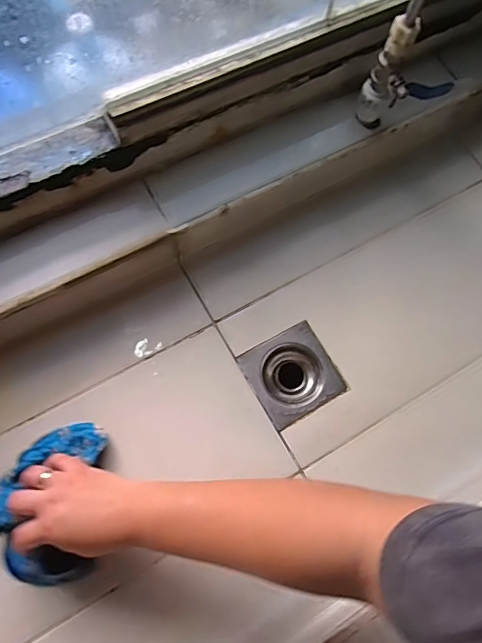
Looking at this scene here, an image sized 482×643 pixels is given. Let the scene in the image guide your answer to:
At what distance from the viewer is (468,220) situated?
2.093ft

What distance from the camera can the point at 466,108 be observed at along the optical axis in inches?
24.91

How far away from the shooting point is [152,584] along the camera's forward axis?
0.469 m

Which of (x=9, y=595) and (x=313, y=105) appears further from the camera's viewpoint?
(x=313, y=105)

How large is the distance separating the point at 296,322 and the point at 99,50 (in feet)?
1.164

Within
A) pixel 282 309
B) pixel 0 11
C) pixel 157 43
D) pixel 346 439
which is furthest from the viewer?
pixel 282 309

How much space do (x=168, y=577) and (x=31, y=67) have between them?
1.640ft

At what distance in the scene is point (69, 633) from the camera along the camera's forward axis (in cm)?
44.5

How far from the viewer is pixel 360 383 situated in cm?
54.8

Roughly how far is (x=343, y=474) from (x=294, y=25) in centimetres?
50.1

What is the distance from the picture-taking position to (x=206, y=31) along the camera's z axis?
0.452 metres

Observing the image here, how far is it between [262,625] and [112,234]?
46.8cm

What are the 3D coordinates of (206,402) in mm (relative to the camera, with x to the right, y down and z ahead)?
(-40, 95, 530)

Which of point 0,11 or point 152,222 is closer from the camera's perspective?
point 0,11

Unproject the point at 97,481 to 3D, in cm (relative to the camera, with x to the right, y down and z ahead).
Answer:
(-13.6, 15.3, 43.2)

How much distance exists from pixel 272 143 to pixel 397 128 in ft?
0.534

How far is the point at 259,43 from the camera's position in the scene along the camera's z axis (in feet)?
1.621

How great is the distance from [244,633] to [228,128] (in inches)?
21.76

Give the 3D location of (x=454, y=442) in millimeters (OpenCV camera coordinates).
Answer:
(248, 140, 528)

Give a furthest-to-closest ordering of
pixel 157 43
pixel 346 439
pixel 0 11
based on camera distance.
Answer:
pixel 346 439 → pixel 157 43 → pixel 0 11

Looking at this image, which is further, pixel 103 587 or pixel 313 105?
pixel 313 105

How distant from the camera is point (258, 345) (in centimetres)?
55.9

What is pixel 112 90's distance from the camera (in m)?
0.454
